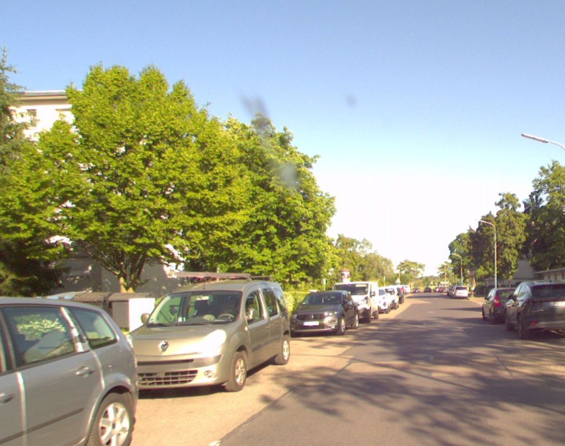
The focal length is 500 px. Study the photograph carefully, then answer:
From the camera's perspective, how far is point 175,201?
71.8ft

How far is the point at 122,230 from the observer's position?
892 inches

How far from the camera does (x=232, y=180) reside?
871 inches

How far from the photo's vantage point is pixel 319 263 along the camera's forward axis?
93.2 feet

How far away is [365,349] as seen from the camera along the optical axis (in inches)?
498

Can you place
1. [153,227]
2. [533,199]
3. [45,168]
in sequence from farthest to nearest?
[533,199]
[45,168]
[153,227]

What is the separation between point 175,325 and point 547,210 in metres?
56.9

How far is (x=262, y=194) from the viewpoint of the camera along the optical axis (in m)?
29.8

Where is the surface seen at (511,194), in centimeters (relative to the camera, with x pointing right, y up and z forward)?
(2782, 386, 5721)

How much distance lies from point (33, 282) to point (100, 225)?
5815 mm

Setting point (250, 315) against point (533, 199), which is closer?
point (250, 315)

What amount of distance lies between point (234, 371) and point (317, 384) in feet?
4.45

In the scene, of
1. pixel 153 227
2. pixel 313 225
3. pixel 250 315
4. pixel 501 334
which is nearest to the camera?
pixel 250 315

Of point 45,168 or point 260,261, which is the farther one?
point 260,261

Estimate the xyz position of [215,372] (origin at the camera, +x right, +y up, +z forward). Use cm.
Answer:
(-91, -217, 768)

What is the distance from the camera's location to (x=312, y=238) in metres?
29.1

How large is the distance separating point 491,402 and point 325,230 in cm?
2331

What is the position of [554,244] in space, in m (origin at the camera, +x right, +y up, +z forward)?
(35.05, -2.25, 58.60)

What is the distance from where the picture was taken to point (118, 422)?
212 inches

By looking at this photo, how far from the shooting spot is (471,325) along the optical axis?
1867cm

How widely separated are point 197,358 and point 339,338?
9.31 meters

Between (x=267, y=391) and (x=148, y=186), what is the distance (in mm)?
13404

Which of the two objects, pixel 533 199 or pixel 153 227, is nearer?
pixel 153 227
